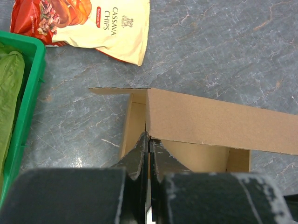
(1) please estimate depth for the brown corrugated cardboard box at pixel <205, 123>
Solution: The brown corrugated cardboard box at pixel <205, 123> has a depth from the camera of 5.7 inches.
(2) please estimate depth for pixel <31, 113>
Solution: Pixel <31, 113> has a depth from the camera of 13.4 inches.
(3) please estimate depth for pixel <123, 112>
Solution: Pixel <123, 112> has a depth from the camera of 15.4 inches.
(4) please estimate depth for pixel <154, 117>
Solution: Pixel <154, 117> has a depth from the camera of 5.4 inches.
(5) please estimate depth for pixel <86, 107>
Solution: Pixel <86, 107> has a depth from the camera of 14.8 inches.
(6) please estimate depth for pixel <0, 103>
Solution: Pixel <0, 103> has a depth from the camera of 10.6 inches.
